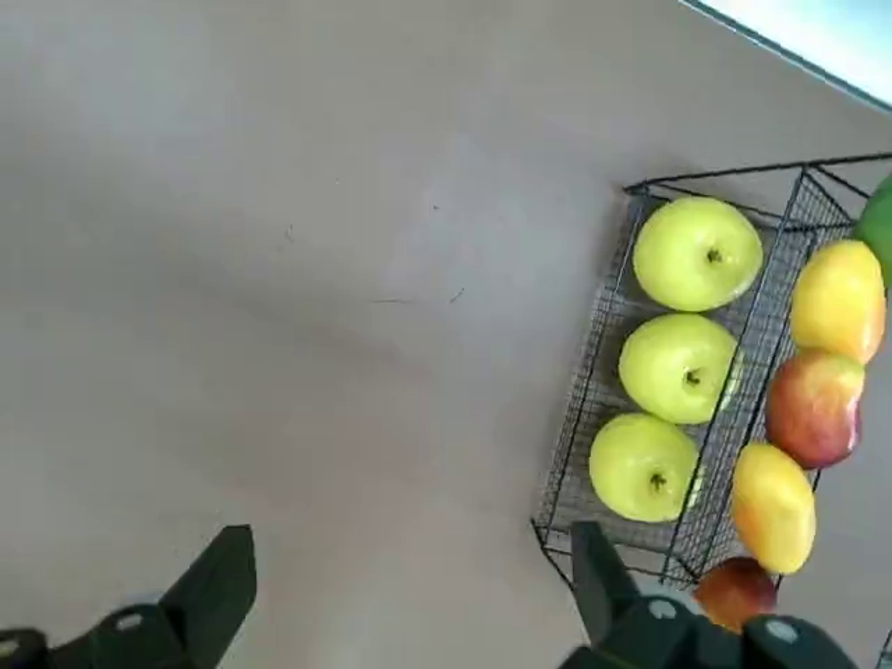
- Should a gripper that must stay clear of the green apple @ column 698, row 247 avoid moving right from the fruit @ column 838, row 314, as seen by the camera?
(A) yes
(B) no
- B
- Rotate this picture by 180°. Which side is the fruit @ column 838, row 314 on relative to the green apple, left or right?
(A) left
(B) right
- A
